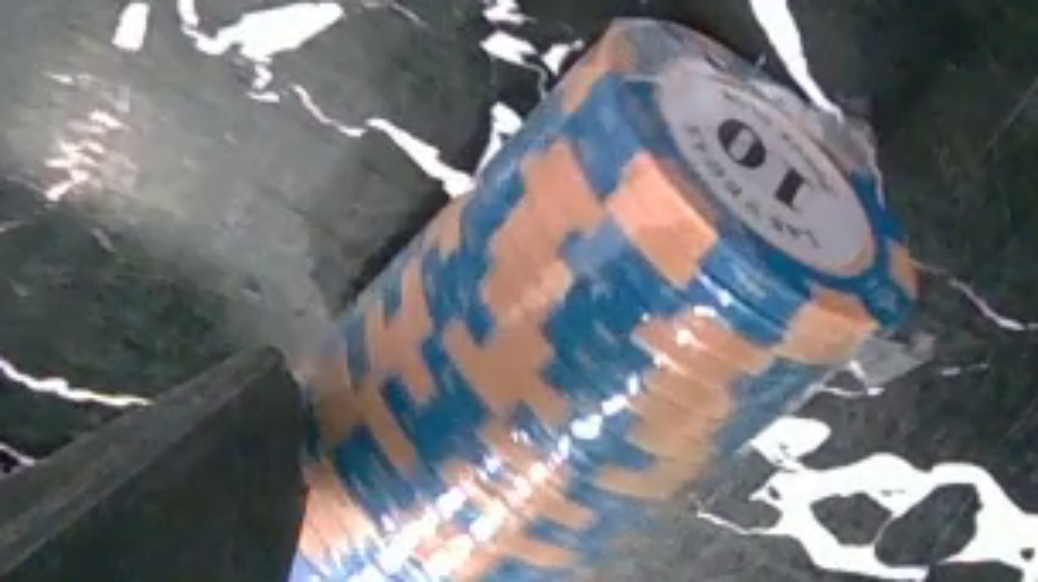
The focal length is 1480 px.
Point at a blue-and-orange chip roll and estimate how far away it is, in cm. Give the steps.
Location: (593, 338)
Endpoints: (448, 206), (680, 495)
Size in pixels = √((680 − 448)² + (495 − 206)²) = 371 px
Real size ≈ 3.6 cm
Depth = focal length × real size ÷ size in pixels = 1480 × 3.6 ÷ 371 = 14.4 cm
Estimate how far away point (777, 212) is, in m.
0.135
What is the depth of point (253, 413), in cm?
13.0
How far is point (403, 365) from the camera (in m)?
0.143
